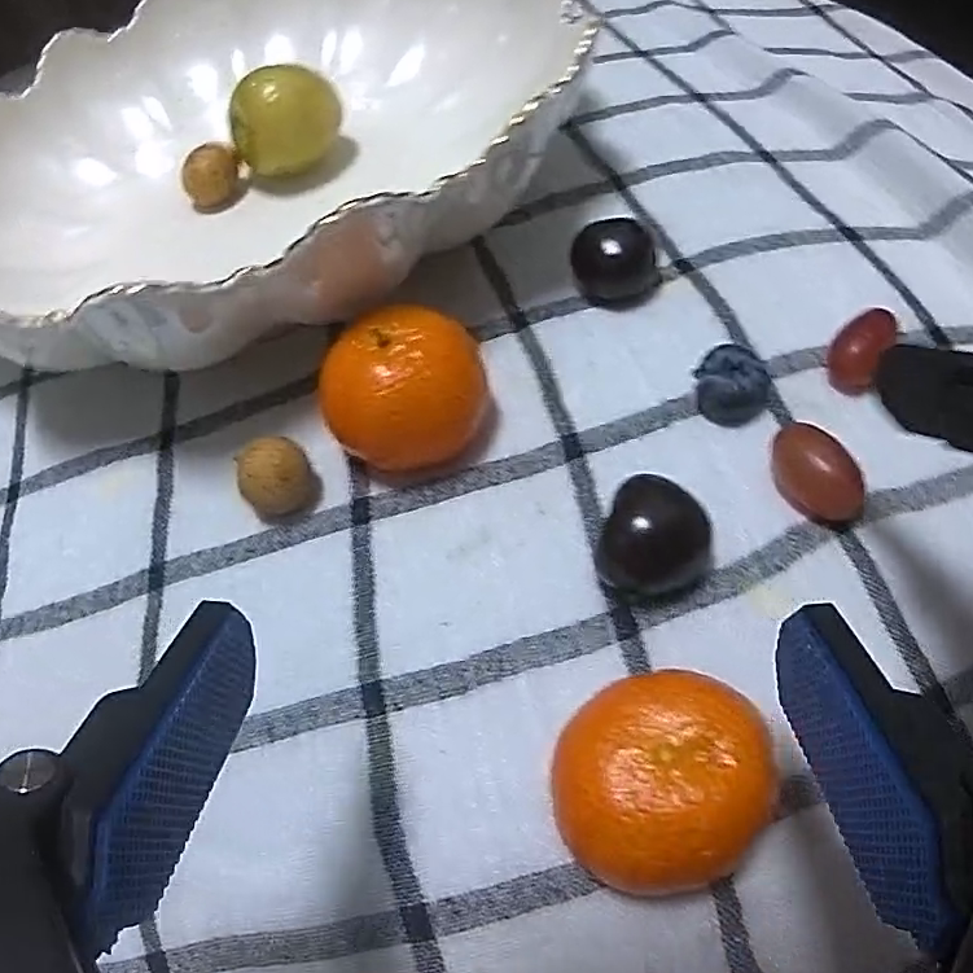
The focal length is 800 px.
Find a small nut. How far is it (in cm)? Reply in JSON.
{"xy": [274, 476], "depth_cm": 20.4}
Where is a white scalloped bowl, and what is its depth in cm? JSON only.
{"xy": [65, 241], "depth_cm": 30.4}
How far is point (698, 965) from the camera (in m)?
0.126
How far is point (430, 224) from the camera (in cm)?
21.9
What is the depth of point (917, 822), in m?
0.067
